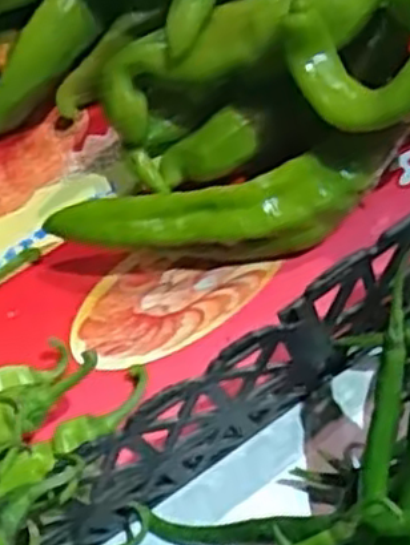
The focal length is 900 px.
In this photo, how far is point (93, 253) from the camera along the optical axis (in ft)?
1.818

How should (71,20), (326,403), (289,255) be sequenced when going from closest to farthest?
(326,403)
(289,255)
(71,20)

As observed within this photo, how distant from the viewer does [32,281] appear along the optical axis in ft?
1.846

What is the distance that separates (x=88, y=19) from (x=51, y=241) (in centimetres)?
14.6

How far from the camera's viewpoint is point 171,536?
1.505 ft

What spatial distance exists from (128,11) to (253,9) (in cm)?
11.7

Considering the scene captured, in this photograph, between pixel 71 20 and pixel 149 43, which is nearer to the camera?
pixel 149 43

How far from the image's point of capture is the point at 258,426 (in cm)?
47.0

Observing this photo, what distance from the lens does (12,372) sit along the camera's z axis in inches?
20.07

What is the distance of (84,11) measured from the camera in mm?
579

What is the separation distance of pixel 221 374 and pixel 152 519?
110 millimetres

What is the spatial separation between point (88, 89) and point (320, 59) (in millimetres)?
182

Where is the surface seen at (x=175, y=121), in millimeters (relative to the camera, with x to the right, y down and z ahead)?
(-18, -92, 550)

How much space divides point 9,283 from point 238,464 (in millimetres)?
191

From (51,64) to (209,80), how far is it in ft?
0.412

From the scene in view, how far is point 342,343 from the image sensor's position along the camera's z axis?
46.0cm

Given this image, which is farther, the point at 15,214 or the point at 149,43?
the point at 15,214

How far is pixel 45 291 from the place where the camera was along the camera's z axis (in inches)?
21.93

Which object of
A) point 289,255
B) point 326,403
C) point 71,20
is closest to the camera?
point 326,403

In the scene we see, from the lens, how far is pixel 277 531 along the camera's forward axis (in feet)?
1.378

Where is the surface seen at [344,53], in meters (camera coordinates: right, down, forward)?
(0.080, -0.126, 0.509)

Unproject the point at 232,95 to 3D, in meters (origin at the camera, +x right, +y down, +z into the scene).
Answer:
(0.016, -0.104, 0.524)
